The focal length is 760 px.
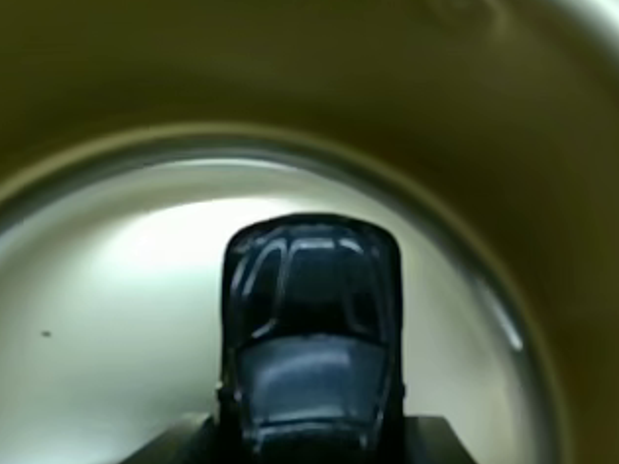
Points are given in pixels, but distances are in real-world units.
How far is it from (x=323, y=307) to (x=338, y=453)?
0.067ft

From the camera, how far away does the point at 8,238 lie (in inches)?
5.68

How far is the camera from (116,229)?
14.6 cm

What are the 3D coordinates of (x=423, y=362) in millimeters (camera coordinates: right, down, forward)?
(22, 25, 144)

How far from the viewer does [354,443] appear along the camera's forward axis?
0.335 feet

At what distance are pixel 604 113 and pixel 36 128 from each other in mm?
93

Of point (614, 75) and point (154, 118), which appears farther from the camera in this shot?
point (154, 118)

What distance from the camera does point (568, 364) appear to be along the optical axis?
0.135 metres

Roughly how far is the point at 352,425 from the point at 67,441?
0.059 meters

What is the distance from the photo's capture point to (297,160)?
0.150m

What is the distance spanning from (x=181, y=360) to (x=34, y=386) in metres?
0.025

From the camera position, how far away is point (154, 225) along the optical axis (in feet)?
0.480

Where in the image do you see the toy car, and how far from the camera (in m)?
[309,327], 0.109 m

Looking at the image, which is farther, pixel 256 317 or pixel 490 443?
pixel 490 443

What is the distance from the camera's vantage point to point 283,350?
10.8cm

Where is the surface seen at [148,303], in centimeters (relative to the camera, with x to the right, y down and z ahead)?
(-2.9, 1.3, 14.2)

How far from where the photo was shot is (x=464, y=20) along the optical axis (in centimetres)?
10.0
